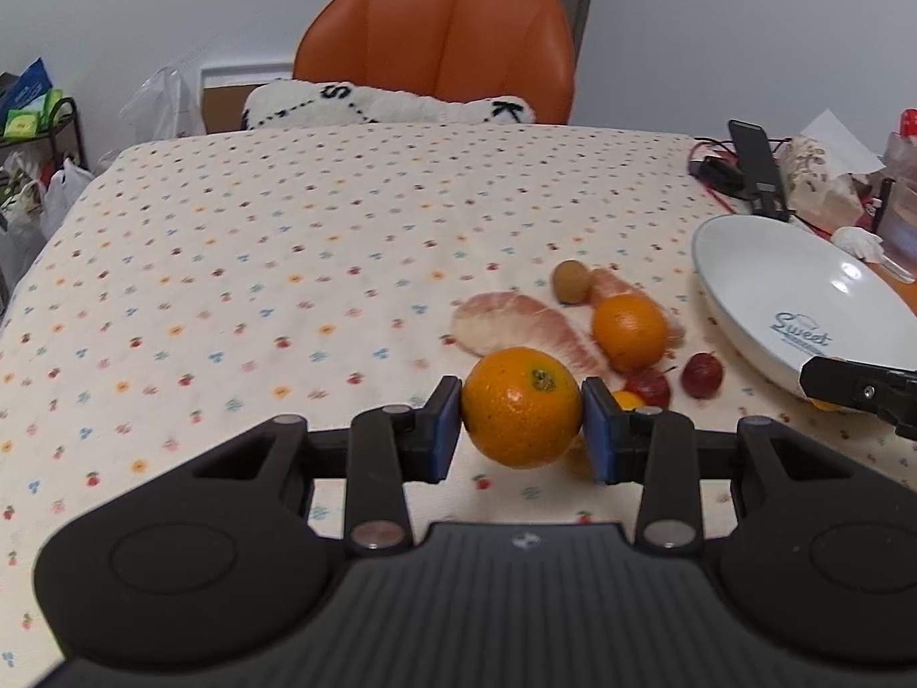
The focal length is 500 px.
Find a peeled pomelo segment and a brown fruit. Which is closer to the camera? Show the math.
Peeled pomelo segment: pixel (490, 323), depth: about 25.9 cm
Brown fruit: pixel (571, 283), depth: about 29.9 cm
Comparison: 25.9 < 29.9
Closer to the camera: peeled pomelo segment
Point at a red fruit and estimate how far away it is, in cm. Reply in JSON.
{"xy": [702, 374], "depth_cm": 25.2}
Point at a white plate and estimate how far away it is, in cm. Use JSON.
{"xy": [788, 295], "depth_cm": 35.1}
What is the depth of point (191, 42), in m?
1.234
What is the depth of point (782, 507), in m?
0.060
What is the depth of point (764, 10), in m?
1.000
